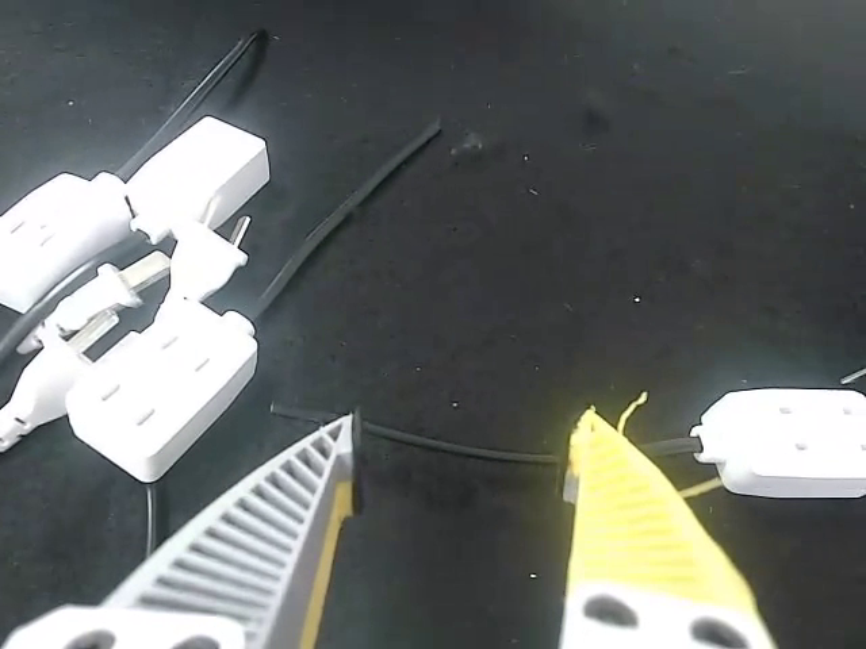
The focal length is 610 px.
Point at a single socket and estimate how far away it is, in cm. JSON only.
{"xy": [792, 438], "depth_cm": 18.3}
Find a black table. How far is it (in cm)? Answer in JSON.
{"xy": [609, 162], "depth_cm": 27.2}
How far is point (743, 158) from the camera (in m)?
0.280
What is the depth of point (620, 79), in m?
0.306
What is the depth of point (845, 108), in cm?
30.7
